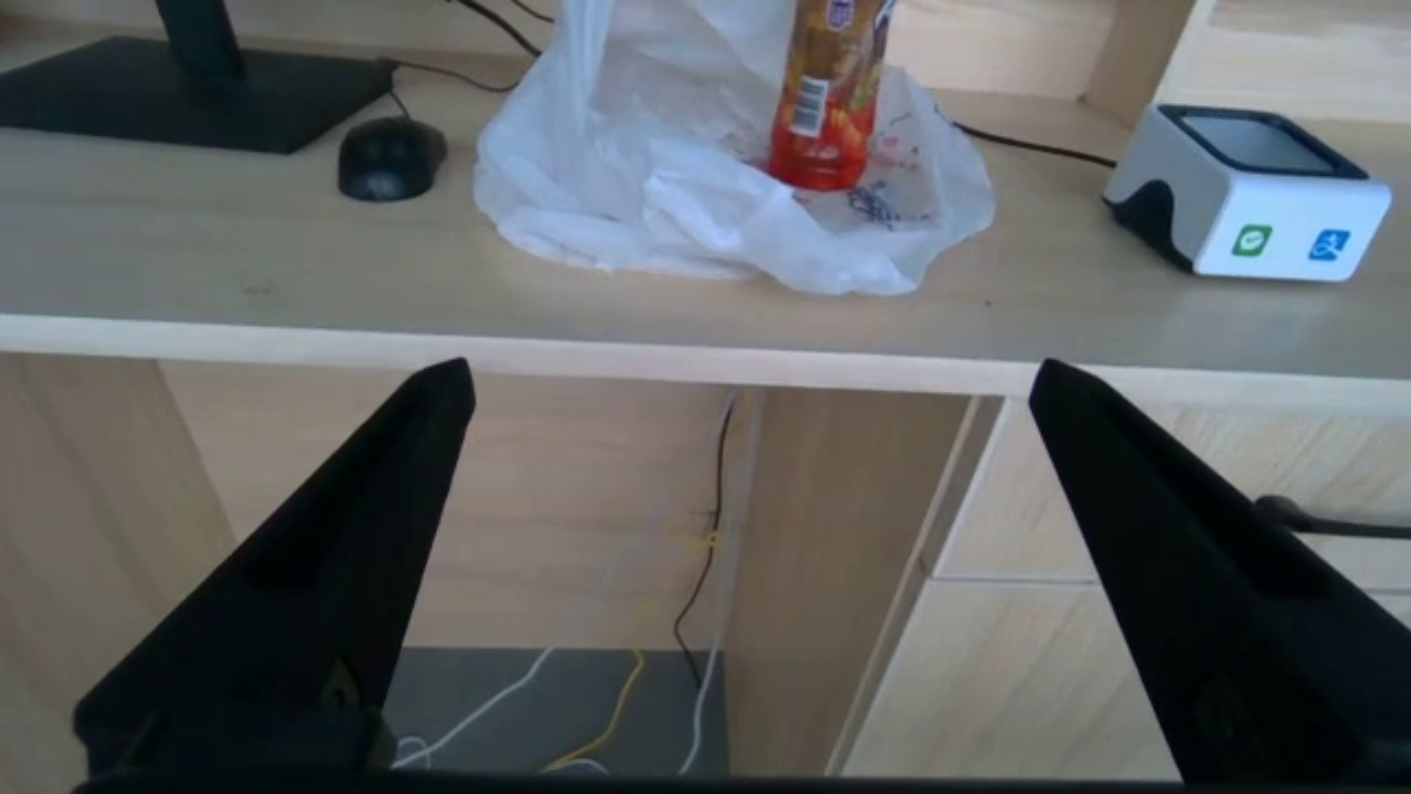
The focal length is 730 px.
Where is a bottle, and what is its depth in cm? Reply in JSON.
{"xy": [825, 117], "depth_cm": 44.8}
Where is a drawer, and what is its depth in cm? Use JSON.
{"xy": [1330, 462], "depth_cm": 38.5}
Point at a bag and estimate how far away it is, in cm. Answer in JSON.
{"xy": [625, 184], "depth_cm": 32.9}
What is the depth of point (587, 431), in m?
0.952
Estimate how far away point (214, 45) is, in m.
0.507
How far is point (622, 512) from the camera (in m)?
1.048
